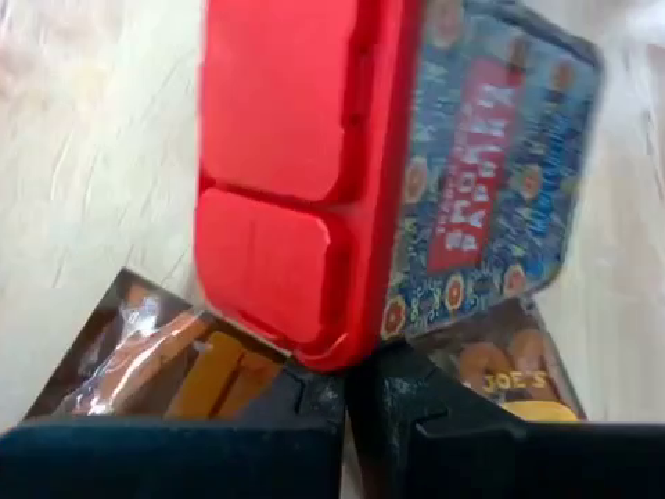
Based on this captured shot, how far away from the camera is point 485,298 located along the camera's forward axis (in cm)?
10.5

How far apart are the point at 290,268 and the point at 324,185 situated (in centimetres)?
1.6

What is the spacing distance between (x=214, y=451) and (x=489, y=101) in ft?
0.27

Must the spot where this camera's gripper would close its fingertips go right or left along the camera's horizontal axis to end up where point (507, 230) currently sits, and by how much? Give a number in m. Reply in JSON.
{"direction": "right", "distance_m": 0.039}

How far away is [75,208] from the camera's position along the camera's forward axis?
0.13 meters

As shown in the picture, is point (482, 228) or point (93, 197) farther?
point (93, 197)

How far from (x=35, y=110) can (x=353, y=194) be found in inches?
4.84

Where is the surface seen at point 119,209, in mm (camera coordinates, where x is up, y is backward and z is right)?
(12, -135, -66)

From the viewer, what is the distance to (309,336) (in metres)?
0.07

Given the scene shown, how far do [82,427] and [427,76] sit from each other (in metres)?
0.07

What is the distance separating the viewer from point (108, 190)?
0.444 feet

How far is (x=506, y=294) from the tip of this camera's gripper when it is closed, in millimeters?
41

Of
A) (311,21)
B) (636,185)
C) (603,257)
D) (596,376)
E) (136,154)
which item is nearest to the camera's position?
(311,21)

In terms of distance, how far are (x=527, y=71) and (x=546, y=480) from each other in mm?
86

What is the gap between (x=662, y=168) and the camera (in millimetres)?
221

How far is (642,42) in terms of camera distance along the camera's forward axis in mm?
251

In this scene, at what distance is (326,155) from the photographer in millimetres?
72

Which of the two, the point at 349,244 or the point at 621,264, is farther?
the point at 621,264

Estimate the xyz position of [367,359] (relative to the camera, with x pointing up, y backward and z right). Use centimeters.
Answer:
(-1.9, -8.0, 0.6)

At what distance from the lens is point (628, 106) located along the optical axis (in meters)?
0.23

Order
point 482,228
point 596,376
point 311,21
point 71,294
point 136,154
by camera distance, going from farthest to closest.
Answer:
point 596,376, point 136,154, point 71,294, point 482,228, point 311,21

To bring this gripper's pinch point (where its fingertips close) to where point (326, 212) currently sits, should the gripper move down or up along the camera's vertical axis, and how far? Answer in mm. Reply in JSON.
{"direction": "up", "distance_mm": 26}

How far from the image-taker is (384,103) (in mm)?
71

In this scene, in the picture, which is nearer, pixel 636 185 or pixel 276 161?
pixel 276 161

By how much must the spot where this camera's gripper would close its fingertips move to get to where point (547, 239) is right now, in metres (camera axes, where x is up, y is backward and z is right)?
(0.023, -0.011, 0.055)

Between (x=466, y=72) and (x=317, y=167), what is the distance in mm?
34

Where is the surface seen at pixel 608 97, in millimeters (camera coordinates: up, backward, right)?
(73, -226, 133)
